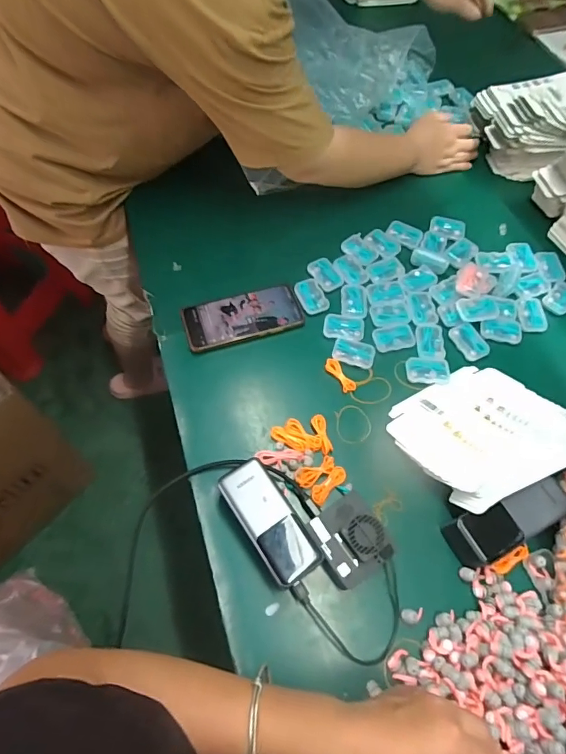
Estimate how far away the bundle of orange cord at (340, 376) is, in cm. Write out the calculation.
Endpoints: (326, 359), (354, 391)
True size ≈ 5.7 cm
Size in pixels = √((354 - 326)² + (391 - 359)²) = 43 px
Focal length ≈ 450 px
Depth = focal length × true size / size in pixels = 450 × 5.7 / 43 = 59.7 cm
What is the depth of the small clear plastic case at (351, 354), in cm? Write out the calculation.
Endpoints: (333, 348), (374, 359)
True size ≈ 5.9 cm
Size in pixels = √((374 - 333)² + (359 - 348)²) = 42 px
Depth = focal length × true size / size in pixels = 450 × 5.9 / 42 = 63.2 cm
